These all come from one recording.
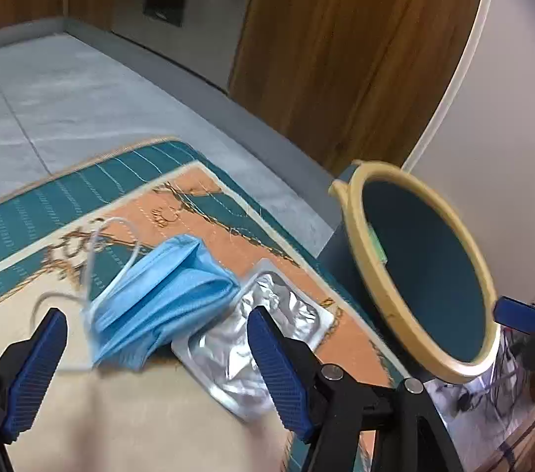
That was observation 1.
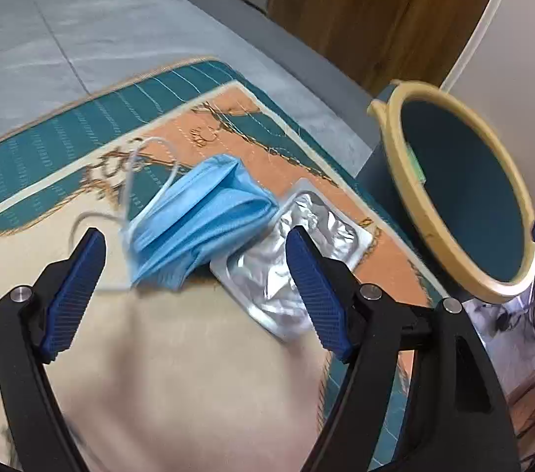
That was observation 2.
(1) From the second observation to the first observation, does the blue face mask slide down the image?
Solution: Yes
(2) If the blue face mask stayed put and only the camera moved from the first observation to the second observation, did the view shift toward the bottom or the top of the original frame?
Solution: The bottom
